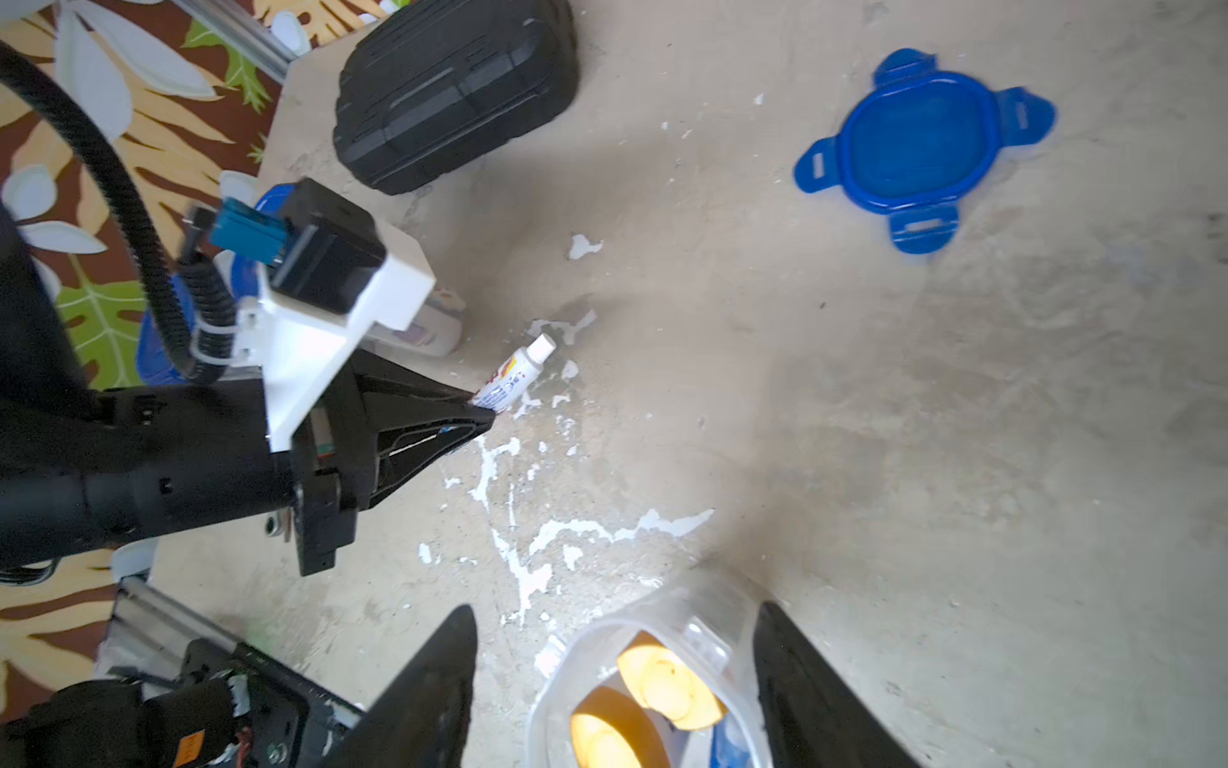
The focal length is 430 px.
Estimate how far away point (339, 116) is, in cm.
42.6
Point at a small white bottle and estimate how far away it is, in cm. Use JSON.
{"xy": [518, 372], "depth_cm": 24.7}
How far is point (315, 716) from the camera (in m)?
0.38
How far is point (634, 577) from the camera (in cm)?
28.9
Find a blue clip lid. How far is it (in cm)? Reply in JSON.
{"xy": [914, 148], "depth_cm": 26.2}
